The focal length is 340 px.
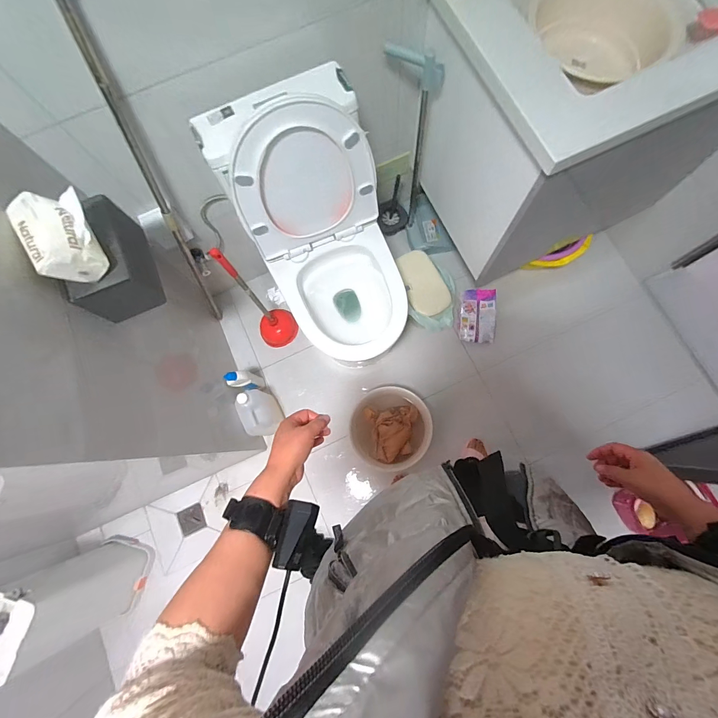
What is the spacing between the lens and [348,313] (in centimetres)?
124.8

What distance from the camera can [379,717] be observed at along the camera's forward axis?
10.3 cm

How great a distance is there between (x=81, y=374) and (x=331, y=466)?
0.906m

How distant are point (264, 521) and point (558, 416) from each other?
1.255 meters

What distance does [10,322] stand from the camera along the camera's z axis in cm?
103.5

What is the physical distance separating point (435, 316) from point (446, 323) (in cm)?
4.8

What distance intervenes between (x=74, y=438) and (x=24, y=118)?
84.5cm

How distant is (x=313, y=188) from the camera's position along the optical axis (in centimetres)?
93.4

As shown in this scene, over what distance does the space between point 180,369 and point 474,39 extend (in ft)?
4.457

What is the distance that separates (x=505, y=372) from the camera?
1355mm

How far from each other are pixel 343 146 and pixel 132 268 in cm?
55.3

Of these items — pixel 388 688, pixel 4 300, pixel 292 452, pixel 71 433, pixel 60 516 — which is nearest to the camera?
pixel 388 688

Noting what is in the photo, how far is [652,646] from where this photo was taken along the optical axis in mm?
152

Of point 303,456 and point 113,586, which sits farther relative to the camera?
point 113,586

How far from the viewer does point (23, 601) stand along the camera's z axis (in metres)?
0.888

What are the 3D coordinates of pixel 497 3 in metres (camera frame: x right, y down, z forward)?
(0.299, -0.756, 0.753)

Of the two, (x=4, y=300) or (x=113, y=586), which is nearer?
(x=4, y=300)

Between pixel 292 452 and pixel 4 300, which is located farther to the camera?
pixel 4 300

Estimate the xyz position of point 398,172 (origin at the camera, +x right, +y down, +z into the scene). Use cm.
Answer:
(15.4, -68.2, 129.0)

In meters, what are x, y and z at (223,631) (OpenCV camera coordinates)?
(-0.119, 0.244, 0.297)

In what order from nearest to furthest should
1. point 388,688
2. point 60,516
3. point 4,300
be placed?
1. point 388,688
2. point 4,300
3. point 60,516

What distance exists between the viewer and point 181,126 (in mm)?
979

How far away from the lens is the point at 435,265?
127.7cm
